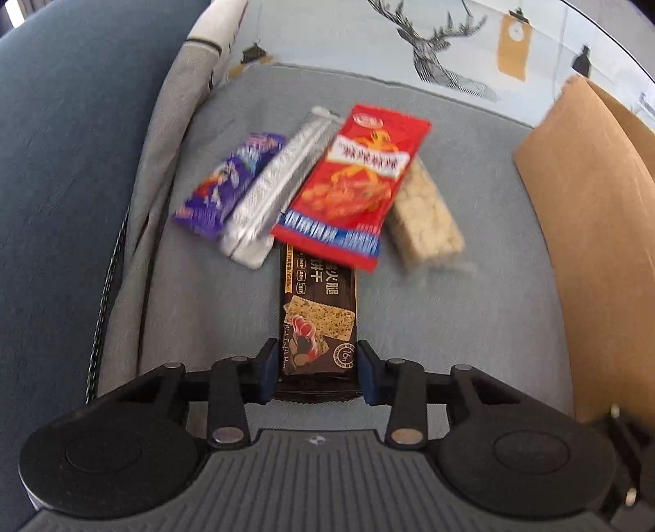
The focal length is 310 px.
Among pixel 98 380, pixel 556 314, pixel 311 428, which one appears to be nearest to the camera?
pixel 98 380

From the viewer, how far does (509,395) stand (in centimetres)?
6.8

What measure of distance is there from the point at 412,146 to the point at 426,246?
0.245 feet

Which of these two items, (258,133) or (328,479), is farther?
(258,133)

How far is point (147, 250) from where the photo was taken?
0.159 metres

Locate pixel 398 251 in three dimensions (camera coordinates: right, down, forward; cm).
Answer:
(5.3, -1.5, 20.2)

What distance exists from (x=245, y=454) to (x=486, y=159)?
0.313 meters

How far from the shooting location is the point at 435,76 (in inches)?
12.31

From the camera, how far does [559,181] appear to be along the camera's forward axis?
20.2 cm

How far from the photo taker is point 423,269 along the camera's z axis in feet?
0.657

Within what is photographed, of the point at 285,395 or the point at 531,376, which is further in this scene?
the point at 531,376

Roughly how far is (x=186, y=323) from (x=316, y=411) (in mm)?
86

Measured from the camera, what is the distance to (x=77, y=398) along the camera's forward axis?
0.105 metres

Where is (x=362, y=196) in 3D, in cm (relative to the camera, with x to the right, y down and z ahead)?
(2.7, -4.8, 18.4)

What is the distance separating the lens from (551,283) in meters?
0.210

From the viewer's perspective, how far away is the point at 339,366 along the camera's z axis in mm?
141

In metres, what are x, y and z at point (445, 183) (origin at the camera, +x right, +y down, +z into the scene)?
(0.107, -0.076, 0.236)

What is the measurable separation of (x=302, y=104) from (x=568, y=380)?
34.0 cm

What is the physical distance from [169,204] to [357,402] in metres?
0.172

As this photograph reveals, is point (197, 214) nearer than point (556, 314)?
Yes

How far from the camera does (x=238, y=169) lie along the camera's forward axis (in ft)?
0.617

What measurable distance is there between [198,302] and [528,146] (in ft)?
1.072

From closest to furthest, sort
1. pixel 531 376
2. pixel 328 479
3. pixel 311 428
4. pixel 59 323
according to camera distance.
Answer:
pixel 328 479, pixel 59 323, pixel 311 428, pixel 531 376
